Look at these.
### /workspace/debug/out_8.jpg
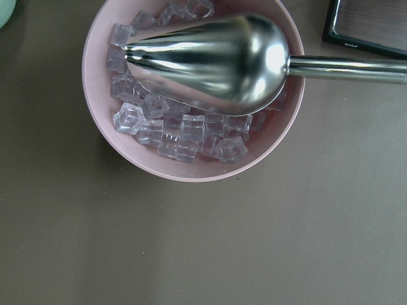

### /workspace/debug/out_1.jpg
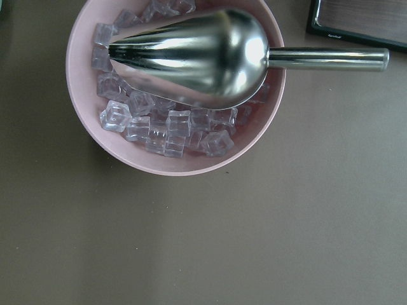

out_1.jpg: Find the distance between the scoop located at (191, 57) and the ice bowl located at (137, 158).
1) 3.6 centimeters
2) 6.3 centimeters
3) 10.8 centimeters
3
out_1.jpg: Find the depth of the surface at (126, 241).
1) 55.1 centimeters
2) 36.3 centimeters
2
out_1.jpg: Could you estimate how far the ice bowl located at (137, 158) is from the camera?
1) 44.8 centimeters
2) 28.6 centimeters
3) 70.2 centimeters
2
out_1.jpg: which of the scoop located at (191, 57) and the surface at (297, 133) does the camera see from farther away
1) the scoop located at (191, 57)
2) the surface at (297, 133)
2
